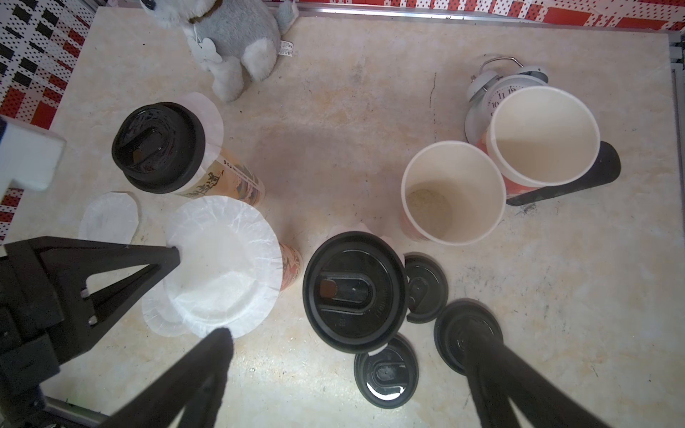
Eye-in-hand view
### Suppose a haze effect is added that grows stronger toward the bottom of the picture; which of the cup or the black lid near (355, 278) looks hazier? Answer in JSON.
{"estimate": "the black lid"}

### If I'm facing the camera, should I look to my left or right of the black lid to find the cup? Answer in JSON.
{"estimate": "left"}

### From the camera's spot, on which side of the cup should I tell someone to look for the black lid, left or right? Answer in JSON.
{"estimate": "left"}

